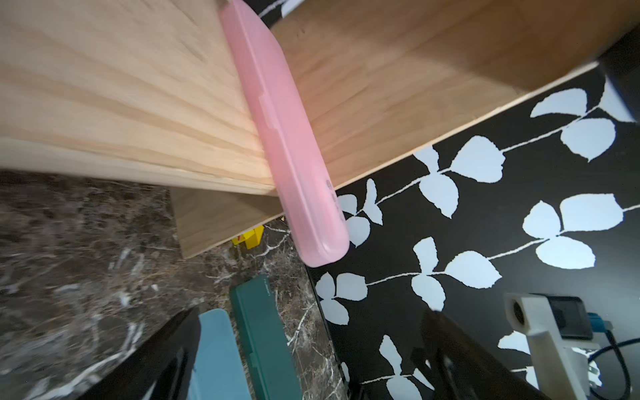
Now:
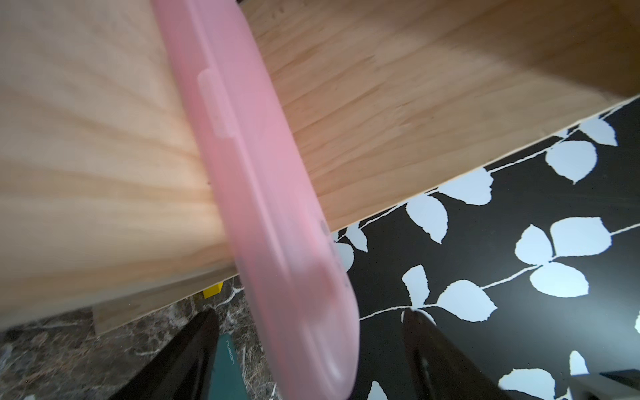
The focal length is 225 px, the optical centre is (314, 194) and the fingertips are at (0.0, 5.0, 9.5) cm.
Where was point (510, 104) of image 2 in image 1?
[455, 97]
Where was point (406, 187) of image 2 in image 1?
[383, 156]
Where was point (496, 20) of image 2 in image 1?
[447, 38]
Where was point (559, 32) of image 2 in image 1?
[489, 46]
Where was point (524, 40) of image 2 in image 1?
[465, 52]
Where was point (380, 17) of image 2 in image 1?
[370, 36]
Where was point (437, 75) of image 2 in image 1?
[407, 78]
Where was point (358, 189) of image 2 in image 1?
[352, 158]
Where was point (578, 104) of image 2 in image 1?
[498, 96]
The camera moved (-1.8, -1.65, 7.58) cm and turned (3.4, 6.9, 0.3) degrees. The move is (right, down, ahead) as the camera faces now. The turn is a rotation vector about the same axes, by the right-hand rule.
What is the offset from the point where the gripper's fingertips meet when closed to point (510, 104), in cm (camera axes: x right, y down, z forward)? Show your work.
Match in image 1: (455, 97)
Lens distortion: small
With the camera's turn undone = (455, 97) rotated by (-3.4, -6.9, -0.3) degrees = (417, 117)
Disparity in x = 417 - 510 = -93 px
Pixels from centre = 417 - 314 = 103 px
Depth = (focal length * move right - pixels from centre * move ahead) / disparity = (225 * (-1.8) - 103 * 7.58) / (-93) = (-405 - 780.74) / (-93) = -1185.74 / (-93) = 12.7 cm
Right of the camera: about 11.1 cm
Down from the camera: about -4.8 cm
From the fingertips = (right, down, depth) - fingertips = (11.1, -4.8, 12.7) - (0.0, 5.0, 9.5) = (11.1, -9.8, 3.2) cm
Between the fingers? no
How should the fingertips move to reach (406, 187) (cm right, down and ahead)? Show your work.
Match in image 1: (383, 156)
Lens distortion: small
With the camera's turn undone = (383, 156) rotated by (-3.4, -6.9, -0.3) degrees = (354, 170)
Disparity in x = 354 - 406 = -52 px
Pixels from centre = 354 - 314 = 40 px
Depth = (focal length * move right - pixels from centre * move ahead) / disparity = (225 * (-1.8) - 40 * 7.58) / (-52) = (-405 - 303.2) / (-52) = -708.2 / (-52) = 13.6 cm
Right of the camera = (x - centre x) * depth / focal length = (406 - 314) * 13.6 / 225 = 5.6 cm
Down from the camera = (y - centre y) * depth / focal length = (187 - 194) * 13.6 / 225 = -0.4 cm
From the fingertips = (right, down, depth) - fingertips = (5.6, -0.4, 13.6) - (0.0, 5.0, 9.5) = (5.6, -5.4, 4.1) cm
Between the fingers? no
